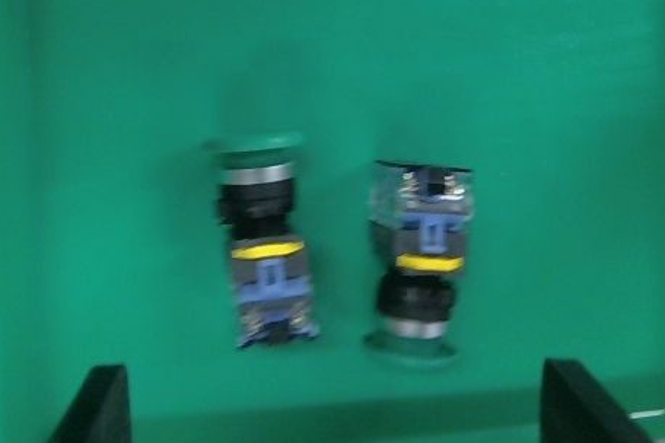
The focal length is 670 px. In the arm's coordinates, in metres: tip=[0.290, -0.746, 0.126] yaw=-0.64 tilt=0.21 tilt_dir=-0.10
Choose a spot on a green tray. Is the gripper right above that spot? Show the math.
Green tray: pixel (514, 16)
Going straight down, the gripper lands at: (274, 299)
Offset right in the picture ≈ 0.112 m
Offset up in the picture ≈ 0.109 m
Picture right, in the arm's axes = (cos(yaw), sin(yaw)) = (cos(-0.64), sin(-0.64)) = (0.802, -0.597)
Picture up, in the arm's axes = (-sin(yaw), cos(yaw)) = (0.597, 0.802)
Move = offset right × picture right + offset up × picture up = 0.112 × (0.802, -0.597) + 0.109 × (0.597, 0.802) = (0.155, 0.021) m
Goal = tip + move = (0.290, -0.746) + (0.155, 0.021) = (0.445, -0.725) m
Length of the move = √(0.155² + 0.021²) = 0.156 m
Lined up (within 0.02 m)? 0.156 ≥ 0.02, so no
